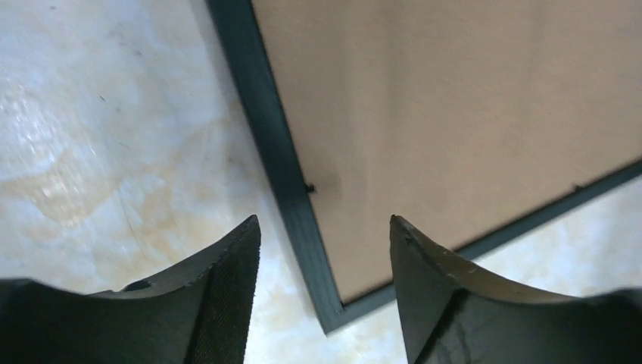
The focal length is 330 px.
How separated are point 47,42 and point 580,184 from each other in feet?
1.130

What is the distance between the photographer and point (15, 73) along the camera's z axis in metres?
0.119

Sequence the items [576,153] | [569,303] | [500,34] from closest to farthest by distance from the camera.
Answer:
[569,303] < [500,34] < [576,153]

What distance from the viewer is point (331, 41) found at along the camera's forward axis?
15.4 cm

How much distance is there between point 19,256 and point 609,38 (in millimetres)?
356

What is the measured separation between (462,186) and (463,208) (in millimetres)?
17

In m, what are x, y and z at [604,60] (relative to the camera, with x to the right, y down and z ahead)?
(0.191, -0.084, 0.223)

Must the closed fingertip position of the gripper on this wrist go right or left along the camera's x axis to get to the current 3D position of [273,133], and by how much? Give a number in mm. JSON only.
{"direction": "left", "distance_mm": 25}

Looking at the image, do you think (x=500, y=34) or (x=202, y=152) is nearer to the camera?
(x=202, y=152)

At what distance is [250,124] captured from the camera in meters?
0.151

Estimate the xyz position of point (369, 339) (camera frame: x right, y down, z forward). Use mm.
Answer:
(32, 115, 239)

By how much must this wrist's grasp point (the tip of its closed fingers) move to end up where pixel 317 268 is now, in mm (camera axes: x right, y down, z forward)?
(-5, 31, 42)

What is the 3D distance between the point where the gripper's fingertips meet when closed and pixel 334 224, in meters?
0.043

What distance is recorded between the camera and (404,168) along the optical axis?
0.195 meters

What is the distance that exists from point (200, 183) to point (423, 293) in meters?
0.113

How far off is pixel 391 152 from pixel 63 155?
0.156 meters

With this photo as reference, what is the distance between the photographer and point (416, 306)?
3.92 inches

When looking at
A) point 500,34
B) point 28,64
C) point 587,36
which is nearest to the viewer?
point 28,64

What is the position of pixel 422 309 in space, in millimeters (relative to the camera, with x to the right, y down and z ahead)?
(27, 36, 92)

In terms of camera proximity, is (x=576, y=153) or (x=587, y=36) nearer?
(x=587, y=36)

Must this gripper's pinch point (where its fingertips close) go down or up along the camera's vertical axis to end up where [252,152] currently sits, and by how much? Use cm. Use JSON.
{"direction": "up", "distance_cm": 3.4}

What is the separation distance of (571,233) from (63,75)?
14.35 inches

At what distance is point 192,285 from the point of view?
0.239 feet

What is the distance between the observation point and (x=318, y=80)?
0.520ft

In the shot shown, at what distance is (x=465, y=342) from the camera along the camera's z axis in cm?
6.5

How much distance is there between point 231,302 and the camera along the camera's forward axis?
9.6 centimetres

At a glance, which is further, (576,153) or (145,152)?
(576,153)
